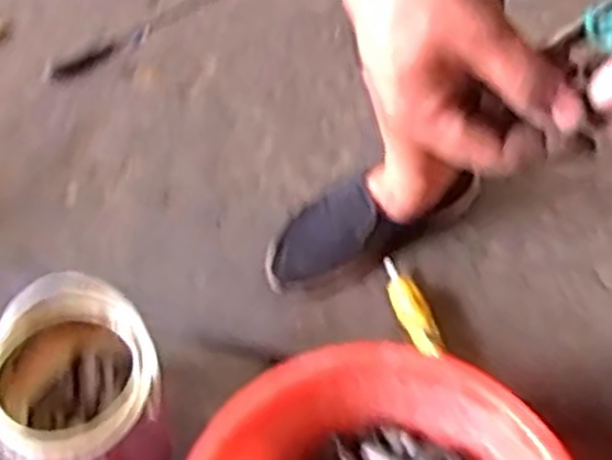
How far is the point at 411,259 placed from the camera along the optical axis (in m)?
1.005

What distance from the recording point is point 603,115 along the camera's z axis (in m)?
0.390

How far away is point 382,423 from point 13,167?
59.8 cm

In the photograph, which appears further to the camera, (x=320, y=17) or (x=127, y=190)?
(x=320, y=17)

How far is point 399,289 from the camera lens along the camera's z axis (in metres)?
0.943

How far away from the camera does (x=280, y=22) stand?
1.248 metres

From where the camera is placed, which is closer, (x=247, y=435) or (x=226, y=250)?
(x=247, y=435)

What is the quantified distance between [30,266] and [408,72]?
76.8 centimetres

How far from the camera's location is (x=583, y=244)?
3.307ft

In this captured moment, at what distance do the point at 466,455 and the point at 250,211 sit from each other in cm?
40.3

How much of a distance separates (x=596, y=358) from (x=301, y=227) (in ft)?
1.227

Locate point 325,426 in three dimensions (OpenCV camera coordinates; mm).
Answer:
(21, 201, 864)

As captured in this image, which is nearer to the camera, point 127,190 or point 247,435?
point 247,435

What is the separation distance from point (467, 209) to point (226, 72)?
0.422 m

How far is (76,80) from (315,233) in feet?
1.488

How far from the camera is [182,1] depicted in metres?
1.293

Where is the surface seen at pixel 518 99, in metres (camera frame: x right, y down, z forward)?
(0.099, -0.061, 0.381)

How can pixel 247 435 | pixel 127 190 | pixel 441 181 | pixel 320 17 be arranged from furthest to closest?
pixel 320 17
pixel 127 190
pixel 441 181
pixel 247 435

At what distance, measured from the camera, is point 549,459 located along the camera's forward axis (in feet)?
2.505

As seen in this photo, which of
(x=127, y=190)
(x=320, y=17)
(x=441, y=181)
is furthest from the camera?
(x=320, y=17)

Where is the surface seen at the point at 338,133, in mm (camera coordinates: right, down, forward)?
(45, -132, 1125)

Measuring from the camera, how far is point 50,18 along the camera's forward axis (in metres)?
1.286

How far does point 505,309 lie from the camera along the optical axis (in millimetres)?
990
